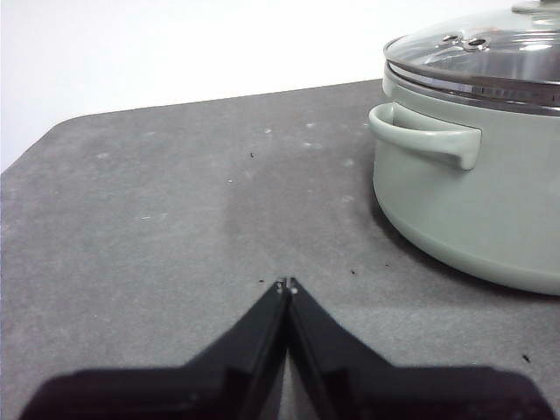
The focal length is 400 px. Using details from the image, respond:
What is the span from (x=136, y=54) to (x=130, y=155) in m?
0.255

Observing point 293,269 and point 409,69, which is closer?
point 409,69

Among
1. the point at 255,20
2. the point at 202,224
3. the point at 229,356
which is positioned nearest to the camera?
the point at 229,356

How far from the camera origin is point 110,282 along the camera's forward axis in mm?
324

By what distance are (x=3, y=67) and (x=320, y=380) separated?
0.834m

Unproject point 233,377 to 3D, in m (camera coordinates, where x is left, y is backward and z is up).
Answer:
(0.008, -0.060, -0.025)

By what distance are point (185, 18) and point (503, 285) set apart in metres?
0.648

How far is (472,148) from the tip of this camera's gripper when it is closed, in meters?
0.152

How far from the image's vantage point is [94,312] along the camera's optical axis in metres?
0.296

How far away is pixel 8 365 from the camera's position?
262 millimetres

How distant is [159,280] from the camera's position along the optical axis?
12.63 inches

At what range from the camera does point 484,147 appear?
22.1 cm

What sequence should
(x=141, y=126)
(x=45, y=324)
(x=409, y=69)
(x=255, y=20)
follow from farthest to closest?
(x=255, y=20) > (x=141, y=126) > (x=45, y=324) > (x=409, y=69)

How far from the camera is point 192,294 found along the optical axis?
303 mm

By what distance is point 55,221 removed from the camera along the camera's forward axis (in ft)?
1.360

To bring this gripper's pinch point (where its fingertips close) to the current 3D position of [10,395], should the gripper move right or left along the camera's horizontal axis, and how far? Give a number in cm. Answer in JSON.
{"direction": "left", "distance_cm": 16.9}

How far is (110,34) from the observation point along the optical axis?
0.685 metres

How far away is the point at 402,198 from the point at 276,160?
23.7 cm

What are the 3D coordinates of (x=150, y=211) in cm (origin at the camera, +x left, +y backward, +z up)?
(14.2, -41.7, -0.1)

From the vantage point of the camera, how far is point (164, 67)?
0.725 m

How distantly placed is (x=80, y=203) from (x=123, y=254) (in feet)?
0.430

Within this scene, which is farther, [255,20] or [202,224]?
[255,20]

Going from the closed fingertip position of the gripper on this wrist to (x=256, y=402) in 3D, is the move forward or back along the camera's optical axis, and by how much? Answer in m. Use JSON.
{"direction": "back", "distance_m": 0.053}

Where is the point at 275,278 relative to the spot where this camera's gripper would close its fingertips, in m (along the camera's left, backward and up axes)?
(0.009, -0.177, -0.026)

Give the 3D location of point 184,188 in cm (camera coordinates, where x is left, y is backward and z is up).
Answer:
(11.7, -45.4, 2.5)

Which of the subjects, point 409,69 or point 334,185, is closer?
point 409,69

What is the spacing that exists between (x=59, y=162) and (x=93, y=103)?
0.227 m
